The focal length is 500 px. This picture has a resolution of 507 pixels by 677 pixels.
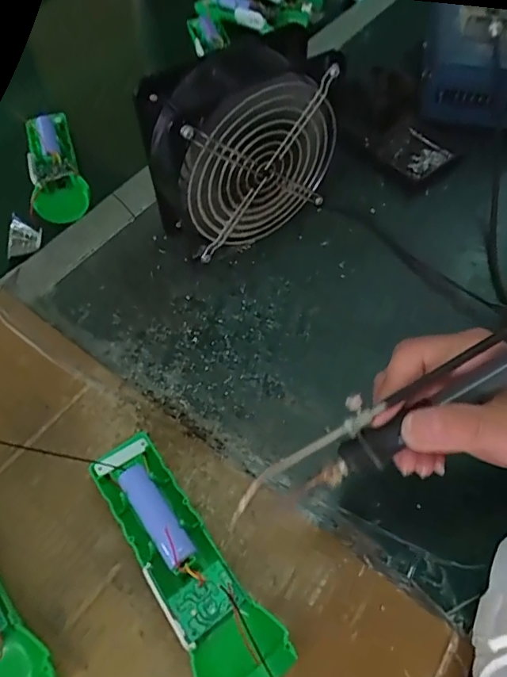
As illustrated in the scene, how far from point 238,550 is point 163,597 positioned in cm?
5.4

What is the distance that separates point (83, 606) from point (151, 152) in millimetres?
291

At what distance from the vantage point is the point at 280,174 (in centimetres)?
37.9

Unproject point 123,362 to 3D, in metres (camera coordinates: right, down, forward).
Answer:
(-0.098, 0.018, 0.380)

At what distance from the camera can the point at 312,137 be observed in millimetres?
363

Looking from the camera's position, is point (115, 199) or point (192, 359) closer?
point (192, 359)

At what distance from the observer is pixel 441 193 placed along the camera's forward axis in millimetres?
447

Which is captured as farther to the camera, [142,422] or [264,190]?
[264,190]

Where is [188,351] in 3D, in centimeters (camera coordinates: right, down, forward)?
(-5.0, 1.0, 38.7)

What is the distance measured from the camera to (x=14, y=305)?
391 millimetres

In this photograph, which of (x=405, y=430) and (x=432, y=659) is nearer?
(x=405, y=430)

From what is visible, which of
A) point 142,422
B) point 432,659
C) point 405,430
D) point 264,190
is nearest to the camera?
point 405,430

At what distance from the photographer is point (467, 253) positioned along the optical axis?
1.382ft

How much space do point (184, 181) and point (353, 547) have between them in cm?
26.0

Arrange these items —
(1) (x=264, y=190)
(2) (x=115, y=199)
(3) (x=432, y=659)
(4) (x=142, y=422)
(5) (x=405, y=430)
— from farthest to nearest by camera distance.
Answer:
(2) (x=115, y=199)
(1) (x=264, y=190)
(4) (x=142, y=422)
(3) (x=432, y=659)
(5) (x=405, y=430)

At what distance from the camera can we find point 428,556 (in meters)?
0.313

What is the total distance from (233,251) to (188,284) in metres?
0.049

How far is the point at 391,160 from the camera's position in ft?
1.474

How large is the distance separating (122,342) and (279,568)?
0.649 feet

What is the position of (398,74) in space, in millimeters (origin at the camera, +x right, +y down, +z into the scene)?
(114, -207, 394)

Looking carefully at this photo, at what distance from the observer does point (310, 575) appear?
1.007ft

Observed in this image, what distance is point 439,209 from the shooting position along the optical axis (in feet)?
1.457

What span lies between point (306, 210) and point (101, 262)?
0.180 metres
